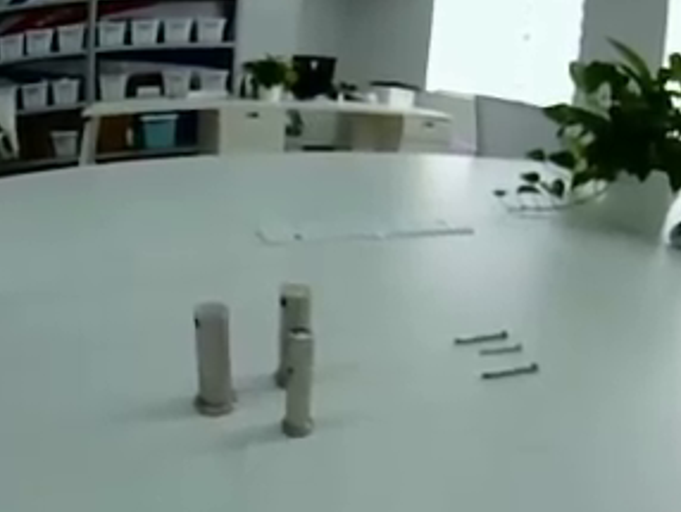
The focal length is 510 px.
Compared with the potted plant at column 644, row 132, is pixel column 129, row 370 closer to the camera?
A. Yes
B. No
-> A.
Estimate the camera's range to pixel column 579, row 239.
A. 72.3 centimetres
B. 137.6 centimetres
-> A.
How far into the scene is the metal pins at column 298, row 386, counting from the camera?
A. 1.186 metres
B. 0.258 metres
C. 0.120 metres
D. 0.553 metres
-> B.
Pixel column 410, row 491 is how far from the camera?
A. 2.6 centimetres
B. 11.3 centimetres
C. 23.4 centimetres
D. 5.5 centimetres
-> C.
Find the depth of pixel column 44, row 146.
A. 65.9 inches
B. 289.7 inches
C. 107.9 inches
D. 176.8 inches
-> D.
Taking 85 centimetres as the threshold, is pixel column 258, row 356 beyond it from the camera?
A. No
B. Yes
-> A.
